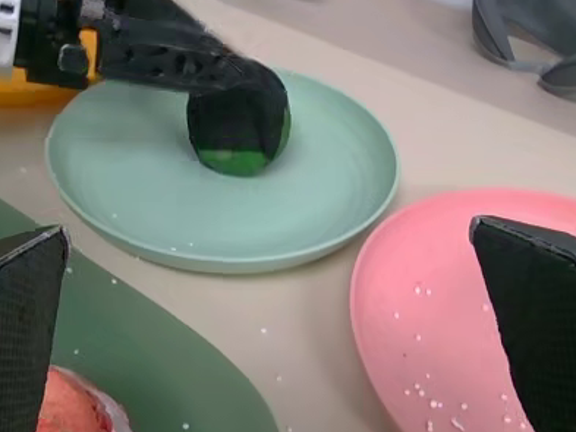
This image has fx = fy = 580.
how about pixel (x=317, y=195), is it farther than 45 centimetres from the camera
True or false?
False.
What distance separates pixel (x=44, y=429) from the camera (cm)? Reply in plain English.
About 12.7 centimetres.
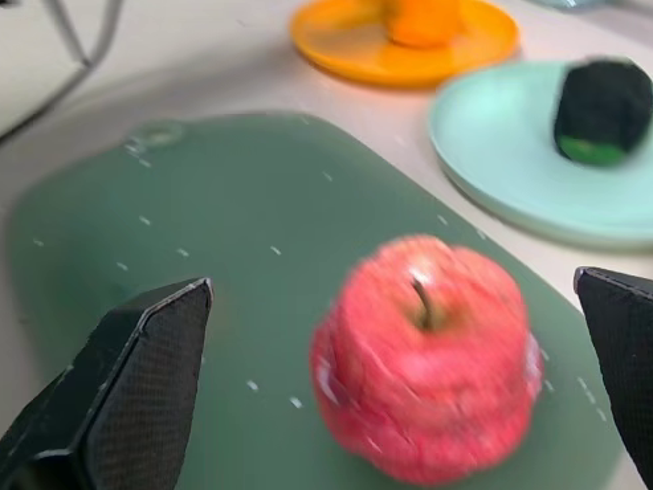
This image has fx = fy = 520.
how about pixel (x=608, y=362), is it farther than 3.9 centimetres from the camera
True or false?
True.
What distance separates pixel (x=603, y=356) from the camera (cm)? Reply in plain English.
About 8.8 centimetres.
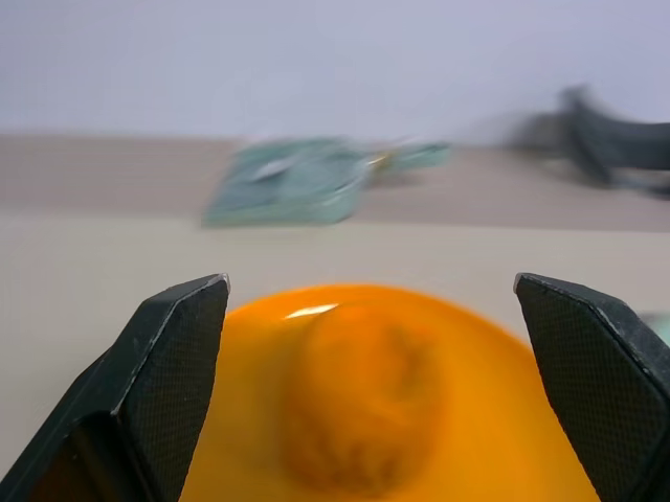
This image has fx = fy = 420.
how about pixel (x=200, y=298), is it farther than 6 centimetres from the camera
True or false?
True.
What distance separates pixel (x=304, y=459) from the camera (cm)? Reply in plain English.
About 15.3 centimetres.
